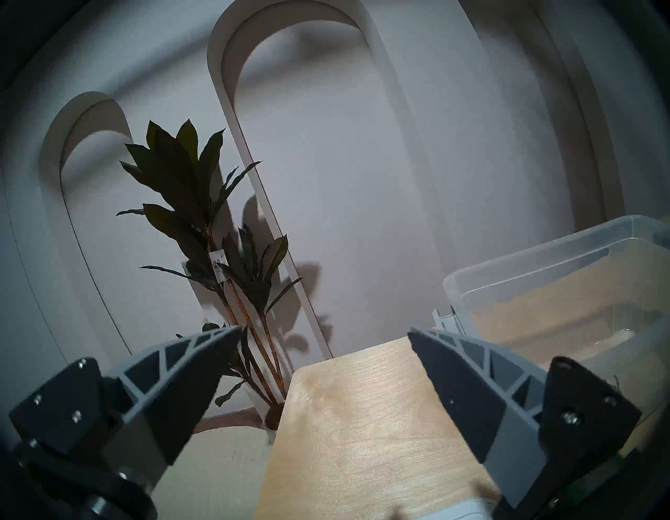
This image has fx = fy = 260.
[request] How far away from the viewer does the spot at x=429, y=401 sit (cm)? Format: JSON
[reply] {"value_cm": 33}
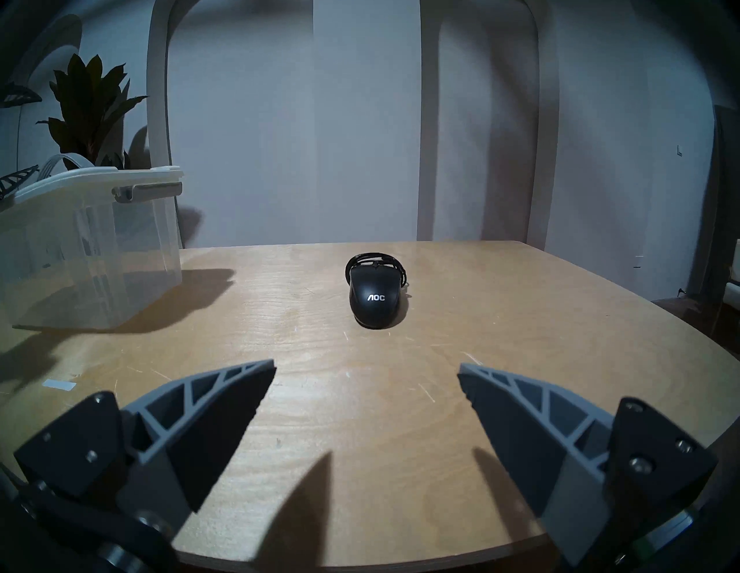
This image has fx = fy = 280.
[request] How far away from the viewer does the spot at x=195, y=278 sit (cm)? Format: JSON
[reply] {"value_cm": 43}
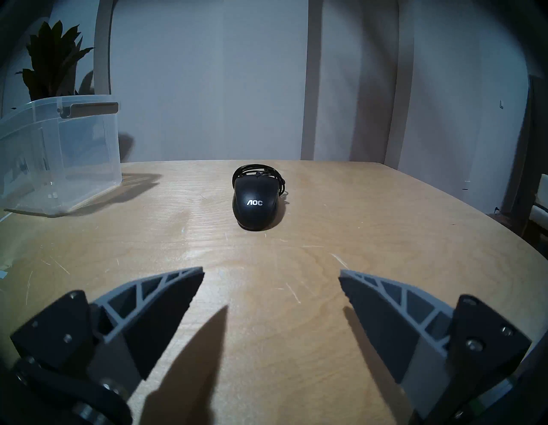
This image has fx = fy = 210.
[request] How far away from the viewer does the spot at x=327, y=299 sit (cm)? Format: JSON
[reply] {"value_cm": 15}
